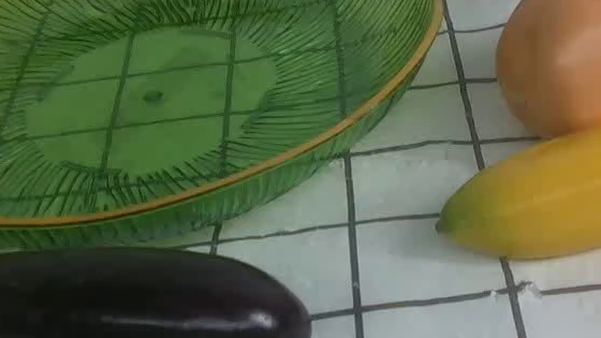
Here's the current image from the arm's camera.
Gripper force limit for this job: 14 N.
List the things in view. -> Green see-through dish, dark purple eggplant, yellow fruit or vegetable, rounded orange object
I want to know how far the surface at (376,291) is from the camera. Measure in cm. -> 31.0 centimeters
Checking: how far is the surface at (272,109) from my camera right now, in cm? -> 40.4 centimeters
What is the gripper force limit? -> The gripper force limit is 14 N.
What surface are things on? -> They are on a white surface with a grid of dark lines.
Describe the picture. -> A clear green dish with an orange-gold rim sits near a shiny dark eggplant, a yellow elongated item and a rounded orange item on a white surface with a dark grid.
The surface at (107,42) and the eggplant at (98,319): distance, in cm? -> 22.5 centimeters
Can you tell how far the eggplant at (98,319) is from the camera, in cm? -> 26.9 centimeters
